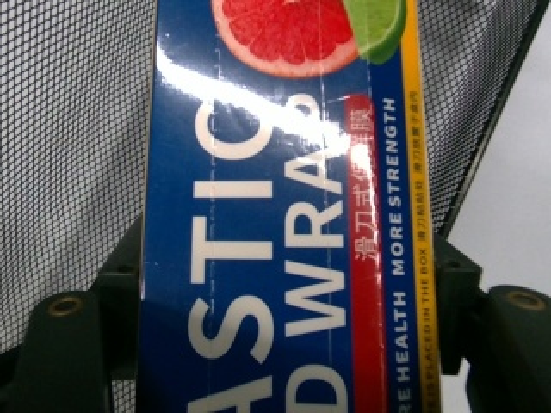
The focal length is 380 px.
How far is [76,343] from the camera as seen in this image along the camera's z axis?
5.4cm

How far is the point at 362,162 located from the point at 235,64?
0.088 ft

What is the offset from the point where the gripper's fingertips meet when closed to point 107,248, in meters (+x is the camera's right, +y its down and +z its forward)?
(-0.095, 0.018, 0.094)

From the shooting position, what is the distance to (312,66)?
2.51 inches

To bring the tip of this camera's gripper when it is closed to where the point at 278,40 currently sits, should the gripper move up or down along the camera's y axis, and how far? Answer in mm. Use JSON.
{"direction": "up", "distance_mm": 35}

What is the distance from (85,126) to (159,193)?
0.191m

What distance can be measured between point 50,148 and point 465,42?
0.246 meters

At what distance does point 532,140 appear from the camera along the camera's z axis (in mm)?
207

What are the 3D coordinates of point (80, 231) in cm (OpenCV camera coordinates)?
(-11.4, 1.5, 20.9)

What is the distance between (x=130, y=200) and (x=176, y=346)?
0.171 meters

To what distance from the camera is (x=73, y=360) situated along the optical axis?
51 millimetres

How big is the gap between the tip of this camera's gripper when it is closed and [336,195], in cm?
5.4

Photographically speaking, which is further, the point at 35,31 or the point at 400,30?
the point at 35,31

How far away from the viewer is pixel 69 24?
22.5 cm

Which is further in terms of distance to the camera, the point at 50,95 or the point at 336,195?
the point at 50,95

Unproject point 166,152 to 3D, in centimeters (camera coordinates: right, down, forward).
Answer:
(-1.8, -0.9, 6.0)

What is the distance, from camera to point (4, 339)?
0.661 feet

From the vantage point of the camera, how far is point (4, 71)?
221 mm

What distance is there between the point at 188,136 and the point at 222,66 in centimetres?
1.4

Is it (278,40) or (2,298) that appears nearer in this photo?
(278,40)

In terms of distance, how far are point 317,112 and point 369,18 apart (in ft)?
0.064

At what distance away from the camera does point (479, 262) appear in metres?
0.201

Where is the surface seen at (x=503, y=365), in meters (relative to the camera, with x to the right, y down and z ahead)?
(0.034, 0.024, 0.059)

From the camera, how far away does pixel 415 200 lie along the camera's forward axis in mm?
62

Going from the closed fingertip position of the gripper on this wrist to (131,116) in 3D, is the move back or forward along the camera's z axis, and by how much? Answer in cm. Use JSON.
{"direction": "forward", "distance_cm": 10.4}
